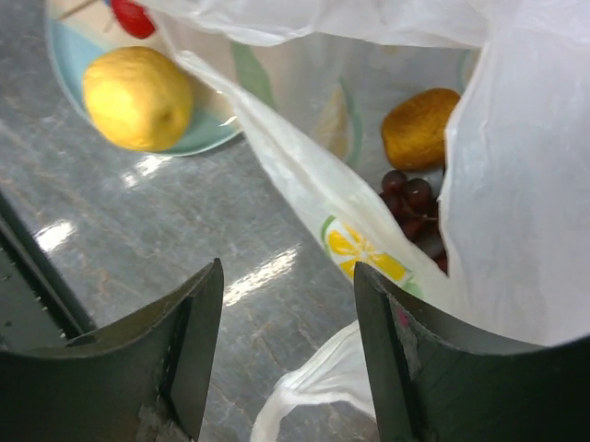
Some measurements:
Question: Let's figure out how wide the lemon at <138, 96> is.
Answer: 73 mm

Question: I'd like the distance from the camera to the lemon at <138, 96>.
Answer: 237 mm

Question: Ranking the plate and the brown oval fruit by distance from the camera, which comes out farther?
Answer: The plate

